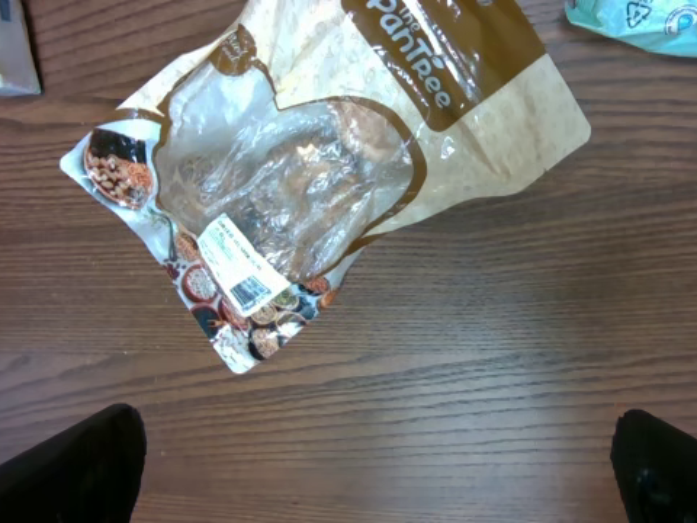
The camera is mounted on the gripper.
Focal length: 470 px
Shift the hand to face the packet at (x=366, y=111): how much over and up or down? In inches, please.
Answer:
Left by 0.4 in; up by 1.8 in
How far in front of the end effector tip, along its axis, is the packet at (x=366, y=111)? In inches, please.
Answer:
5.6 in
